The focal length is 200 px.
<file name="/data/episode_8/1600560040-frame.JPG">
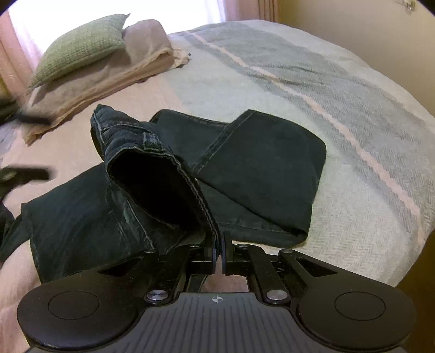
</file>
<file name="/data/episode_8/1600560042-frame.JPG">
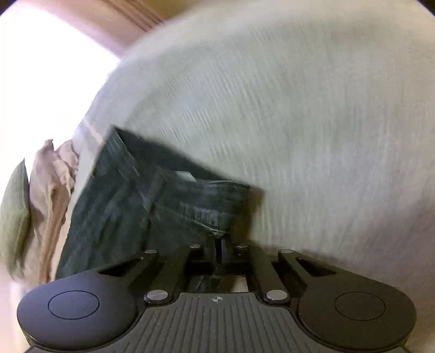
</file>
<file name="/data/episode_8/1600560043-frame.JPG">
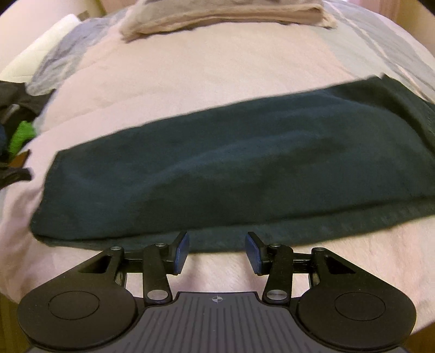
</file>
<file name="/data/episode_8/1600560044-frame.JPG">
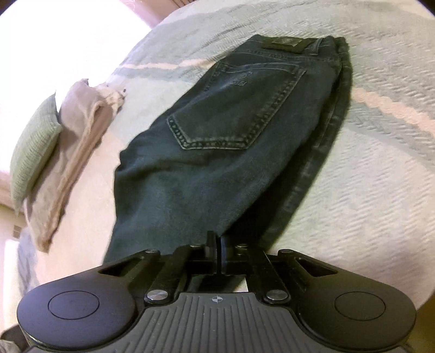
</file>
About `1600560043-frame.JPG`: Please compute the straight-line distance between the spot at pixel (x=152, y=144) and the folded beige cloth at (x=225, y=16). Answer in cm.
53.3
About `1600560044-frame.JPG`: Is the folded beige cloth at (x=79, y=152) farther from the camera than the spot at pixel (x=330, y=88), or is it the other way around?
folded beige cloth at (x=79, y=152)
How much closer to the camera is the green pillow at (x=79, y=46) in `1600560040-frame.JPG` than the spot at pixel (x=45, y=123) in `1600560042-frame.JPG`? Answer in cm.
55.6
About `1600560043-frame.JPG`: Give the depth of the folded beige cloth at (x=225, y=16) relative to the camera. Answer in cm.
46.3
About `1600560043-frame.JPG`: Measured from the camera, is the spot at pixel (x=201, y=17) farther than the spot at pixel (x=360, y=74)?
yes
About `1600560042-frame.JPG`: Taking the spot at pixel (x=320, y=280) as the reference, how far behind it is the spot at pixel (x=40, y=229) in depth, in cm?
47.7
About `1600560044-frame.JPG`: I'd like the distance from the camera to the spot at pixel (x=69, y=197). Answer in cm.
60.1
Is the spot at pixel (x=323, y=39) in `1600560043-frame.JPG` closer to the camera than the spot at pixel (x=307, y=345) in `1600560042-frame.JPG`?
no
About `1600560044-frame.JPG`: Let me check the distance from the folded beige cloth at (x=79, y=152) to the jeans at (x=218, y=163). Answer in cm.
57.6
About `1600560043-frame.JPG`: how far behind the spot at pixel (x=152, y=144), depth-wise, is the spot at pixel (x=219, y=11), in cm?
21.2
